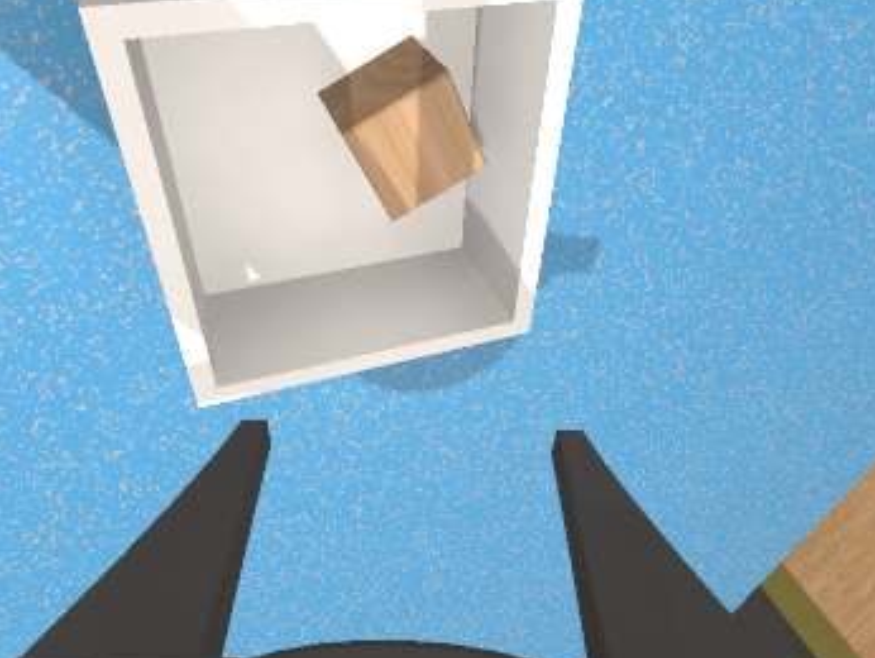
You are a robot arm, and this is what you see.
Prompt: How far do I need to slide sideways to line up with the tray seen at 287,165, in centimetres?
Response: 4.1 cm to the left.

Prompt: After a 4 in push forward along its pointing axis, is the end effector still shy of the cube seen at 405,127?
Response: No.

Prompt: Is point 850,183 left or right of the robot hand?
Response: Right.

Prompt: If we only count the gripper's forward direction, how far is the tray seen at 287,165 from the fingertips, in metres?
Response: Roughly 0.086 m.

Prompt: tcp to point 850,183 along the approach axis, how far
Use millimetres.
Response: Roughly 177 mm.

